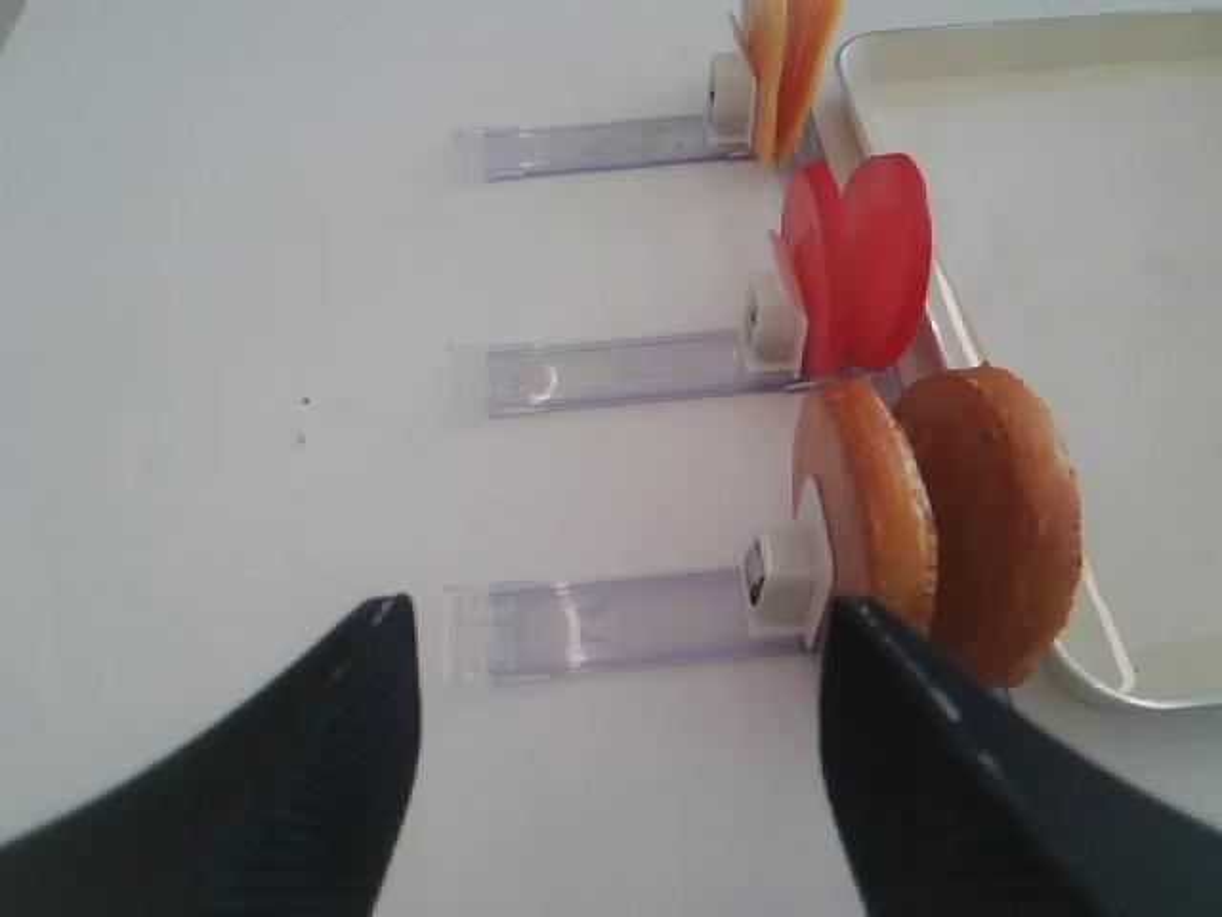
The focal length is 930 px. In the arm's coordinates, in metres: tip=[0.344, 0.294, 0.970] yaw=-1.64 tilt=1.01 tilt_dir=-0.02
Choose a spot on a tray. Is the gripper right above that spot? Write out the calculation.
Tray: pixel (1062, 138)
Spot straight below the gripper: (665, 903)
Offset right in the image ~ 0.211 m
Offset up in the image ~ 0.337 m
Image right, in the arm's axes = (cos(yaw), sin(yaw)) = (cos(-1.64), sin(-1.64)) = (-0.069, -0.998)
Image up, in the arm's axes = (-sin(yaw), cos(yaw)) = (0.998, -0.069)
Move = offset right * image right + offset up * image up = 0.211 * (-0.069, -0.998) + 0.337 * (0.998, -0.069) = (0.322, -0.234) m
Target = tip + move = (0.344, 0.294) + (0.322, -0.234) = (0.666, 0.060) m
Distance to move = sqrt(0.322**2 + (-0.234)**2) = 0.398 m
Lined up (within 0.02 m)? 0.398 >= 0.02, so no
